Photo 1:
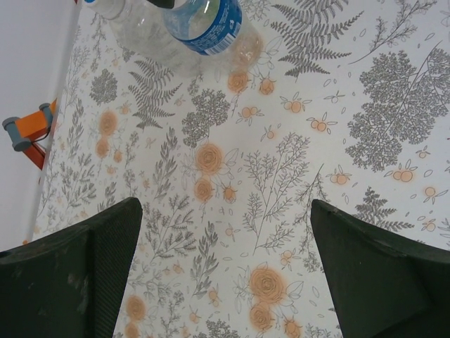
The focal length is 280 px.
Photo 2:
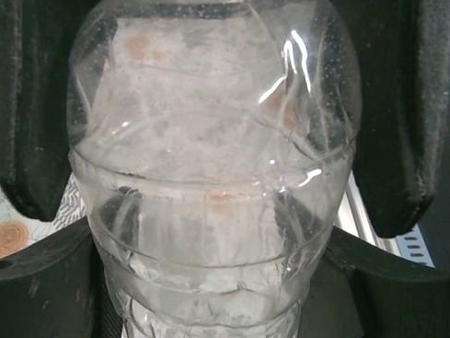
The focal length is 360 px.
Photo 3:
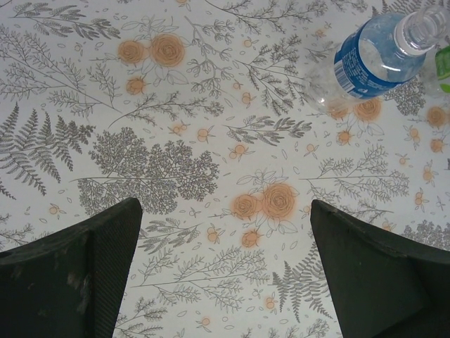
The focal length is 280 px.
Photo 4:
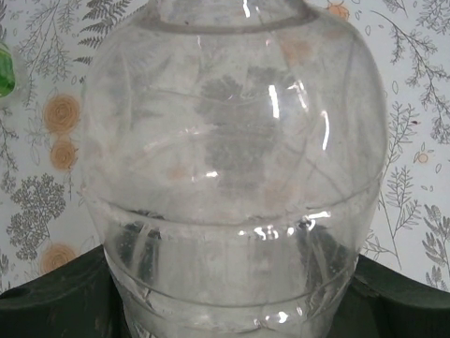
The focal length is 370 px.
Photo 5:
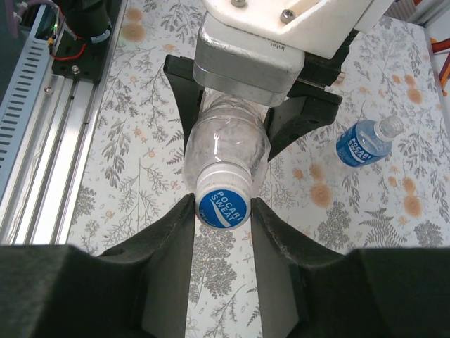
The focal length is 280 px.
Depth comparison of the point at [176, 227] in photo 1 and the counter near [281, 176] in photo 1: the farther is the point at [176, 227] in photo 1.
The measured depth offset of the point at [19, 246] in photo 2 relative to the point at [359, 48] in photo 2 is 303 mm.
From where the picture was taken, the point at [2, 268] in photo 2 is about 74 mm away.
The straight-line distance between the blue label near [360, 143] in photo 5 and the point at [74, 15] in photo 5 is 456 mm.
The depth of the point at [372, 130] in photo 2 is 65 mm.
